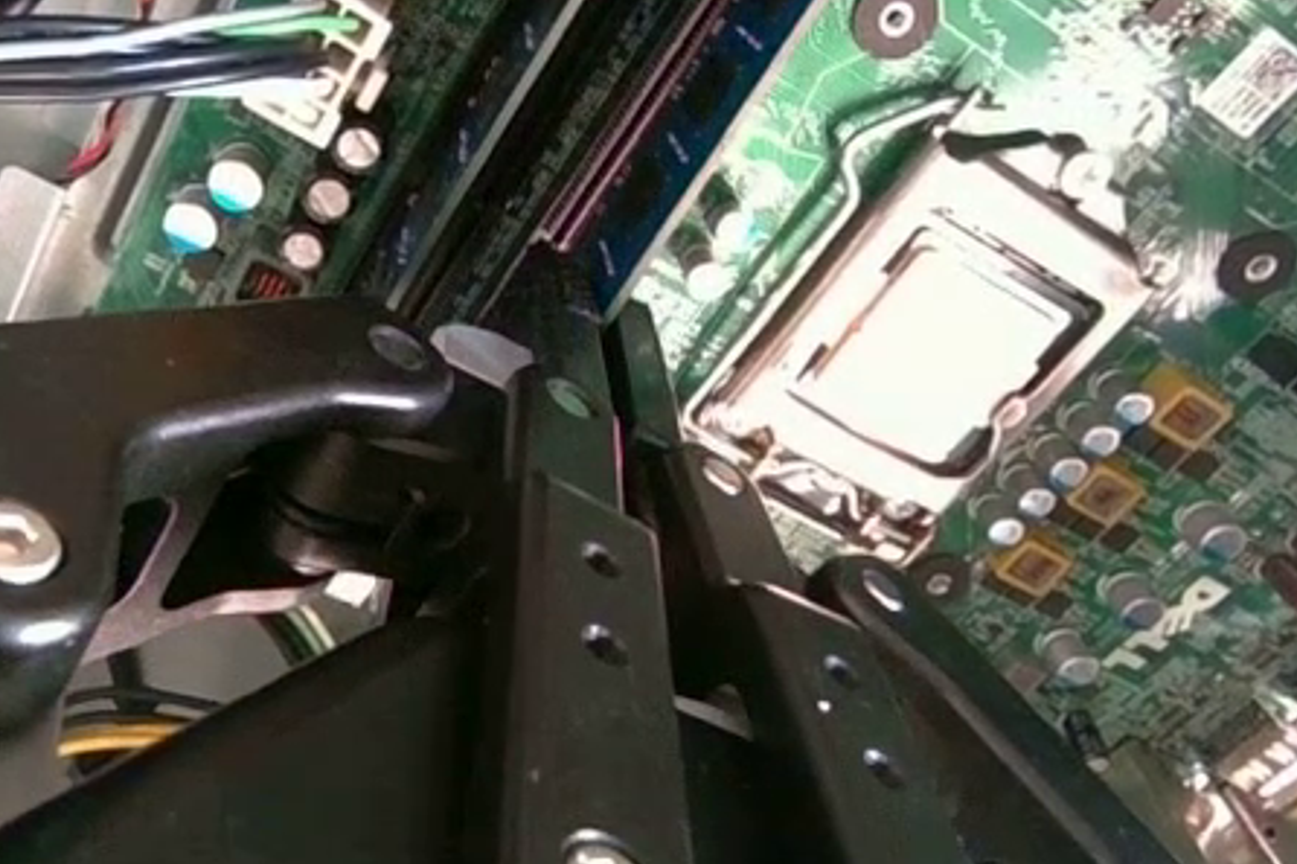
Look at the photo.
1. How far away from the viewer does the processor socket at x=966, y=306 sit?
Roughly 17.7 centimetres from the viewpoint.
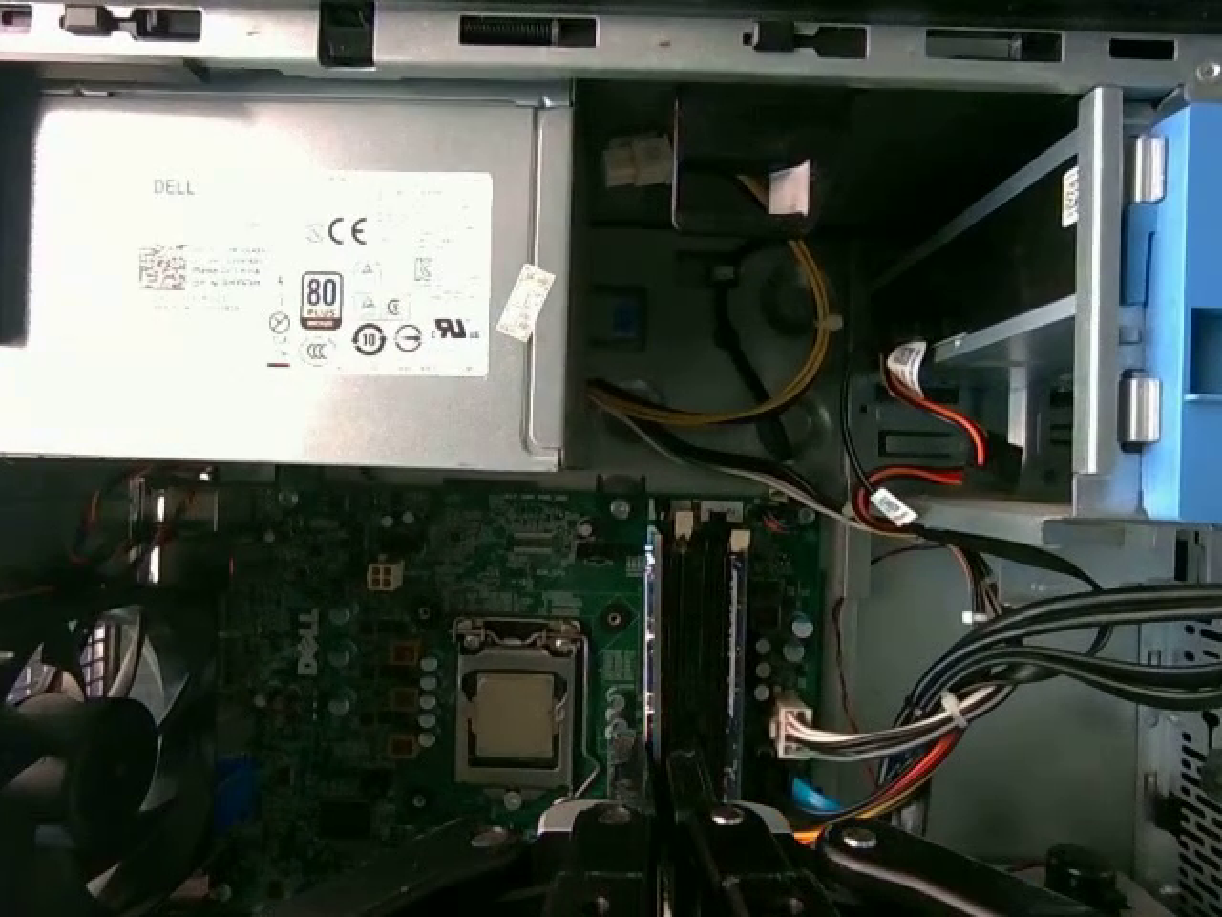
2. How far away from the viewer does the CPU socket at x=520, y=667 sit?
Roughly 29.3 centimetres from the viewpoint.
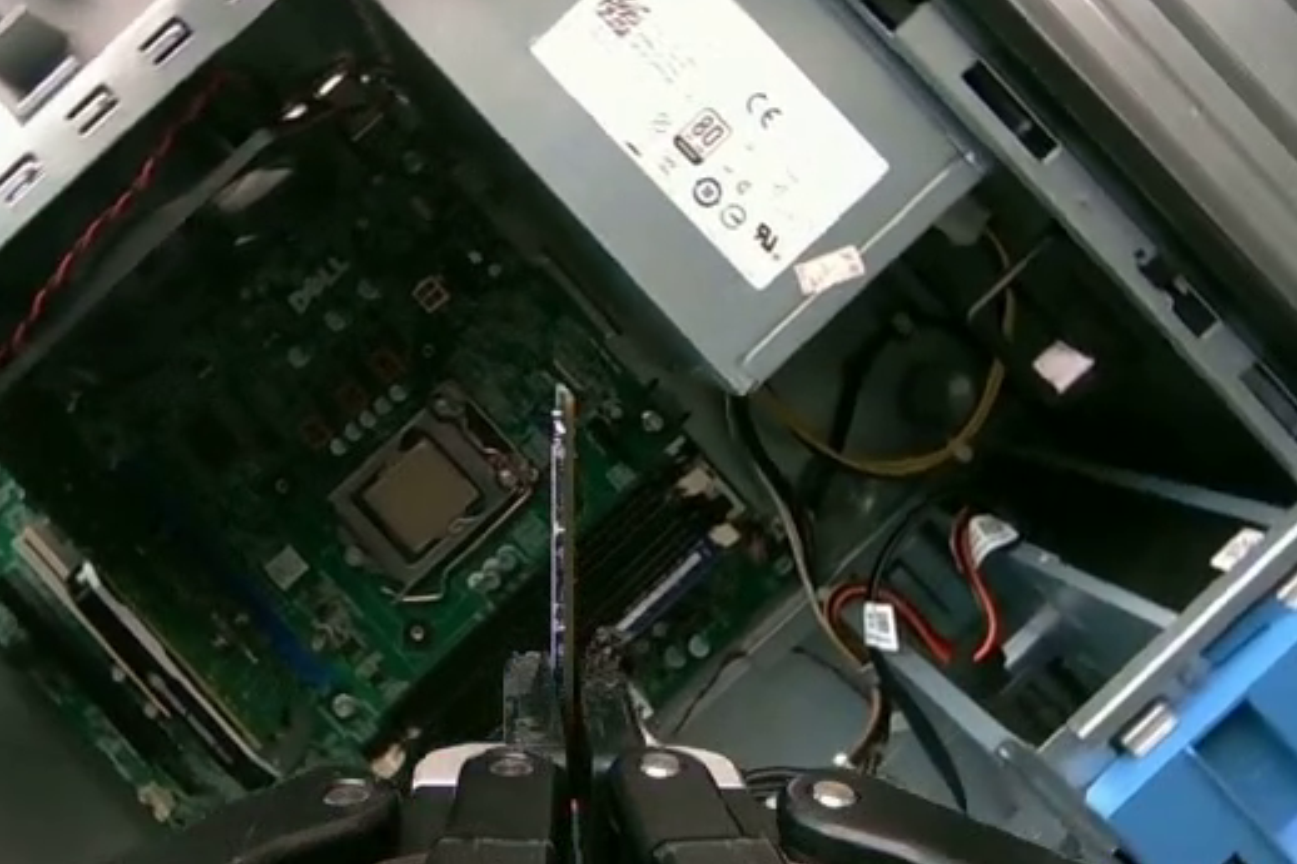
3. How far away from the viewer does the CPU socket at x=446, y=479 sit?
Roughly 36.6 centimetres from the viewpoint.
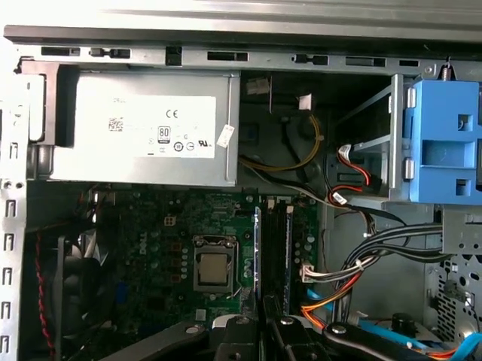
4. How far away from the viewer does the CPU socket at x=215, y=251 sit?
Roughly 34.3 centimetres from the viewpoint.
